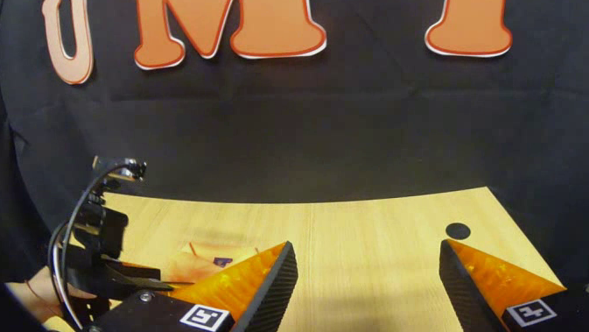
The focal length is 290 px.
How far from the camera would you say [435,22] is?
0.328 meters

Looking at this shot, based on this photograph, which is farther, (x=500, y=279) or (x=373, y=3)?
(x=373, y=3)

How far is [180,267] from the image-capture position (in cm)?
50.0

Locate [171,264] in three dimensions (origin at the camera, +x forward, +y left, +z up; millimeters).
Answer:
(511, 264, -233)

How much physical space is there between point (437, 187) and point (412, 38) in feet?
1.257

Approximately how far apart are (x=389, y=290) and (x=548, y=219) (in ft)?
1.496

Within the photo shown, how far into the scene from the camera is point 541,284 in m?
0.071

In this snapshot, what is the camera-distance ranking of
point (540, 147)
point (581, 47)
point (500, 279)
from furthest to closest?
point (540, 147) > point (581, 47) > point (500, 279)

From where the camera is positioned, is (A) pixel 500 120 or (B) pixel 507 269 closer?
(B) pixel 507 269

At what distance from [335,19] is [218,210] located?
54.1 cm

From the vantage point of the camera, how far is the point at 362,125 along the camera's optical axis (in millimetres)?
484

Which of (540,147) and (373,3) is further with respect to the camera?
(540,147)

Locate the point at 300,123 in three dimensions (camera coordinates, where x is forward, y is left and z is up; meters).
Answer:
(0.500, -0.010, 0.087)

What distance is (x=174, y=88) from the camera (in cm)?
48.4

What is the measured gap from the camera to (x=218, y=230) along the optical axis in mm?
608

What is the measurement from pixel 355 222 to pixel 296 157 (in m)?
0.202

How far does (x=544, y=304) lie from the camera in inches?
2.15

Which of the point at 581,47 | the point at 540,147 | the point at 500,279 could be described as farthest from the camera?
the point at 540,147

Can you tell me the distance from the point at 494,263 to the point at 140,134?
66.9 cm

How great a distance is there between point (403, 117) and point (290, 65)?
22.5 centimetres

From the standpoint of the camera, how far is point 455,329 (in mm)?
313

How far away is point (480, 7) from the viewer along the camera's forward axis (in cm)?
28.8

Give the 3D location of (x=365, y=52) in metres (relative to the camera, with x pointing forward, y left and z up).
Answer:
(0.387, -0.104, 0.198)
